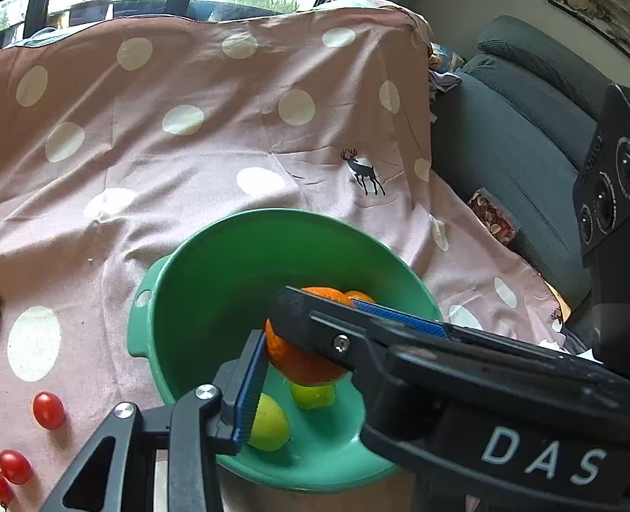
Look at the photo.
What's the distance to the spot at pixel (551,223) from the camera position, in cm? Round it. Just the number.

47

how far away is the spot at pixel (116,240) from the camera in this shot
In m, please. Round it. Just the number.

0.21

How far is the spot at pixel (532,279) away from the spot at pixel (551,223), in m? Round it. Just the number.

0.15

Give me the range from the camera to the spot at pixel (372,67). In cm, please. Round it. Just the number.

45

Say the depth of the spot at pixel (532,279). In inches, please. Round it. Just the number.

18

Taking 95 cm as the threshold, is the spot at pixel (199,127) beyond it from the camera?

No.

